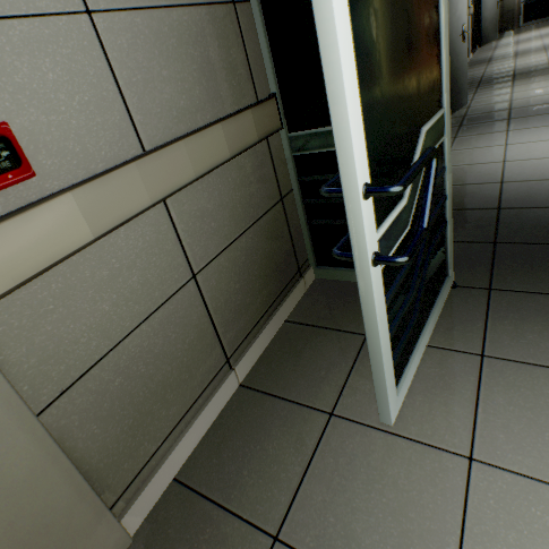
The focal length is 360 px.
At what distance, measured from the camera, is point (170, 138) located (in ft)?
4.40

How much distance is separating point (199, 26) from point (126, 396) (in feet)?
4.86

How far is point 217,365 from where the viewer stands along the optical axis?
1706 millimetres

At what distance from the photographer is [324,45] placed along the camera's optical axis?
2.68 ft

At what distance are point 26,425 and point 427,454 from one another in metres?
1.30

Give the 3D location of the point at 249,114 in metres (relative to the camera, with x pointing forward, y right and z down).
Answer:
(1.67, -0.12, -0.76)

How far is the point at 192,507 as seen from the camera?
1.37 metres

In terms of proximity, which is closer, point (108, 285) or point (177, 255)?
point (108, 285)

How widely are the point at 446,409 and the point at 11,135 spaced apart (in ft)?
5.61

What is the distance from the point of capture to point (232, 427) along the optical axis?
1.63m

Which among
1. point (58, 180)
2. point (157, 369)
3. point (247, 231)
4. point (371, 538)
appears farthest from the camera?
point (247, 231)

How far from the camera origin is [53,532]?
1.06 metres

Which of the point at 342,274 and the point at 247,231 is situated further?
the point at 342,274

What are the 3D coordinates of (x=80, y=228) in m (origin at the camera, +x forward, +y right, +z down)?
(1.02, -0.57, -0.14)

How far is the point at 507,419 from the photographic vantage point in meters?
1.42

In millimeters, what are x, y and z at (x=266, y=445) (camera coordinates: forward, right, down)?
(1524, -40, 694)

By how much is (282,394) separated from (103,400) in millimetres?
814

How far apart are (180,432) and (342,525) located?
694 millimetres

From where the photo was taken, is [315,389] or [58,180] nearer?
[58,180]

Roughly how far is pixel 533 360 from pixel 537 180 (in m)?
1.98

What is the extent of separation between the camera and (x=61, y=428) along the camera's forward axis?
1083mm

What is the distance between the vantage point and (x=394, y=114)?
1.17m

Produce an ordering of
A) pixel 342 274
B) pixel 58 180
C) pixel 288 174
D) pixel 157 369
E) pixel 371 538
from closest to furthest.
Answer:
pixel 58 180, pixel 371 538, pixel 157 369, pixel 288 174, pixel 342 274
